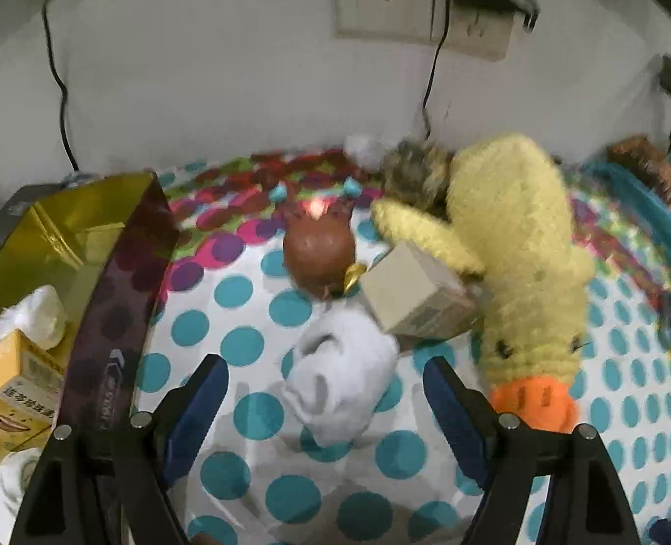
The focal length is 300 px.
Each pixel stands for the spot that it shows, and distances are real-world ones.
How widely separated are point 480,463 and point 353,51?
0.939 feet

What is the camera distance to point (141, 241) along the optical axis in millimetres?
149

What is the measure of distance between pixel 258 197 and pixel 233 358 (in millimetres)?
135

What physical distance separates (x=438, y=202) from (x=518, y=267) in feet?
0.277

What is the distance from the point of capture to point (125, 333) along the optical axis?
0.420 feet

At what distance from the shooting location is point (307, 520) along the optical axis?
0.099m

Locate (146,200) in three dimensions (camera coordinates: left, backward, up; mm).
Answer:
(114, -154, 44)

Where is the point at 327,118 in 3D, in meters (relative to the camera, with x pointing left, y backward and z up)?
(0.007, -0.264, 0.148)

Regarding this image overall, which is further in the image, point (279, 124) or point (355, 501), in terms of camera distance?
point (279, 124)

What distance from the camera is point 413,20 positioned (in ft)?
0.608

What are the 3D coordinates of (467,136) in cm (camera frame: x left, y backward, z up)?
(-14.6, -28.5, 14.9)

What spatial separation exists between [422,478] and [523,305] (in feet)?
0.297

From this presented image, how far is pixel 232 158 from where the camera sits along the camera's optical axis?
0.893 feet

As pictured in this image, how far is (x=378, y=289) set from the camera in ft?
0.405

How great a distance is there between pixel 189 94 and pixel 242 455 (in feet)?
0.944

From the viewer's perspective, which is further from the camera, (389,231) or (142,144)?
(142,144)

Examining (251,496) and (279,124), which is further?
(279,124)

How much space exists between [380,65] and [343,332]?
9.42 inches

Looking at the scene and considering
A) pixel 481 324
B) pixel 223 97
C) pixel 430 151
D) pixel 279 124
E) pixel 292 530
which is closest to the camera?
pixel 292 530

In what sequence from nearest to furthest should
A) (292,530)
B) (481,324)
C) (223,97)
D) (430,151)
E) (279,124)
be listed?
(292,530), (481,324), (430,151), (223,97), (279,124)

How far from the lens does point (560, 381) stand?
0.103 m

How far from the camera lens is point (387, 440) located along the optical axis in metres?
0.124

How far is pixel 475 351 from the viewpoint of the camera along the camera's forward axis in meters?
0.153
